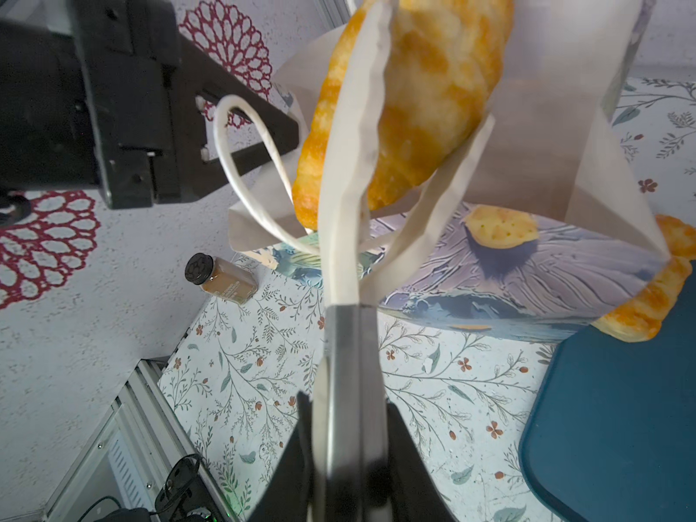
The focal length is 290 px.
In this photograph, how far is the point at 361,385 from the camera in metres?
0.067

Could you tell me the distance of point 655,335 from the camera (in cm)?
26.4

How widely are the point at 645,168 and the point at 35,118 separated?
0.493 m

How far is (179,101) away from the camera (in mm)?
120

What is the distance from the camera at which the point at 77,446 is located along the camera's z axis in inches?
21.14

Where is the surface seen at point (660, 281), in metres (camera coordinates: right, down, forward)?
(0.268, 0.016, 0.246)

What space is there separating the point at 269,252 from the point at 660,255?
0.164 meters

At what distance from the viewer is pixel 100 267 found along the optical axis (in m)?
0.459

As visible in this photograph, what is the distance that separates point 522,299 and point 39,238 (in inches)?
22.02

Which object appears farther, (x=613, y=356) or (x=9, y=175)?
(x=613, y=356)

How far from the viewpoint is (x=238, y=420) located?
42.9 centimetres

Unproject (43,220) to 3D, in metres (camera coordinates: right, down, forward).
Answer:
(-0.402, -0.051, 0.390)

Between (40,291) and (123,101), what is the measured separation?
0.488 meters

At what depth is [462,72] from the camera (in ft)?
0.316

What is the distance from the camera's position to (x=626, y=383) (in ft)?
0.858

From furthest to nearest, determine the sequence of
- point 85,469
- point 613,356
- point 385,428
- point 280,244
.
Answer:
1. point 85,469
2. point 613,356
3. point 280,244
4. point 385,428

